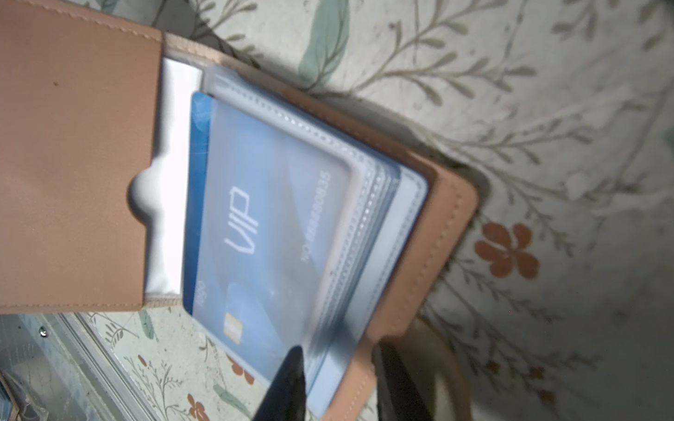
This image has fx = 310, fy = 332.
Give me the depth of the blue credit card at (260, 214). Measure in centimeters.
9.1 cm
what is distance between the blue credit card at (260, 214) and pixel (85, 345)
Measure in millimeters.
243 mm
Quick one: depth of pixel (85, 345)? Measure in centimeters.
24.4 cm
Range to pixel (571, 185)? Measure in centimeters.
6.3 cm
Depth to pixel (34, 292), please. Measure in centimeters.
10.7 cm
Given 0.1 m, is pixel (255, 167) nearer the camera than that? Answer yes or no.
Yes
